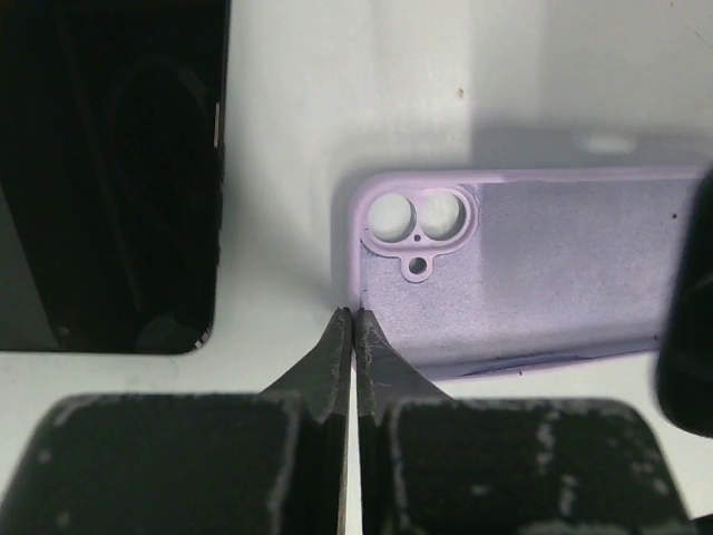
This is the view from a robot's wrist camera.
[request] farther from camera: the spot at pixel <158, 213> or the spot at pixel <595, 172>?
[reply] The spot at pixel <595, 172>.
[request] Compared with the spot at pixel <614, 303>, is the spot at pixel <126, 254> farther from the camera? Yes or no?
[reply] No.
[request] From the viewpoint of this shot, is the spot at pixel <127, 377> under 330 mm away? Yes or no?
[reply] Yes.
[request] How far off is the spot at pixel <524, 274> from whoever took this picture, in mm?
[reply] 158 mm.
[request] Let me know the depth of the spot at pixel <113, 351>. Use mm.
[reply] 135 mm.
[request] Can you measure the spot at pixel <614, 303> to the spot at pixel <126, 254>, in mm?
[reply] 177 mm.
